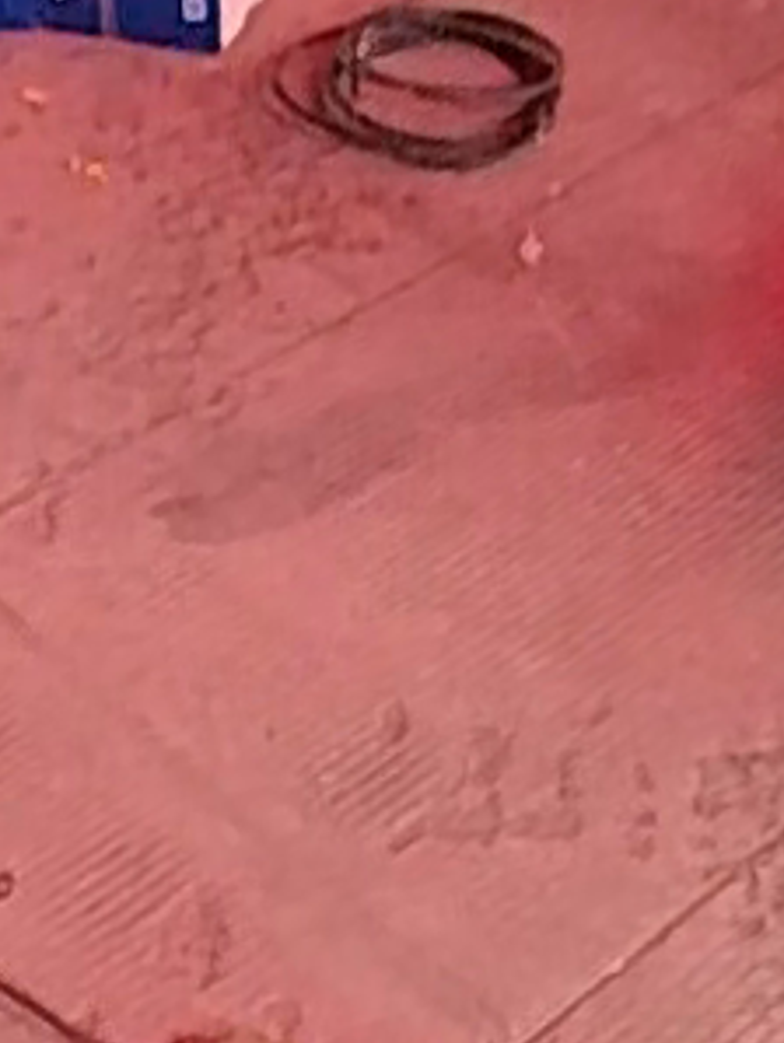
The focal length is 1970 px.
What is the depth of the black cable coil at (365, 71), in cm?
121.9
